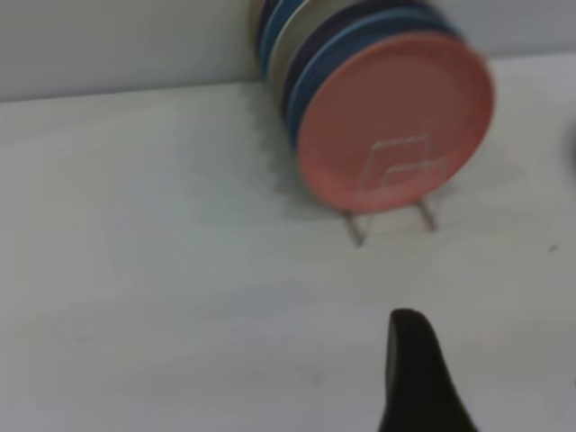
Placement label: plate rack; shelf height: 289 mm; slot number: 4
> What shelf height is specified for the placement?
289 mm
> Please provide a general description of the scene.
A row of round plates in reddish, blue and pale tones stands upright in a light-coloured rack on a pale surface. A dark, blurred object extends into view from the bottom edge. The image is dim and somewhat out of focus.
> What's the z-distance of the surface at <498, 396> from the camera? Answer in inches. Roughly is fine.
19in
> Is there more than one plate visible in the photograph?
Yes, several plates are visible in the photograph.
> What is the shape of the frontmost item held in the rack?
The frontmost item in the rack is round.
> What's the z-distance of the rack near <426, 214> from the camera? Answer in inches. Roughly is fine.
24in
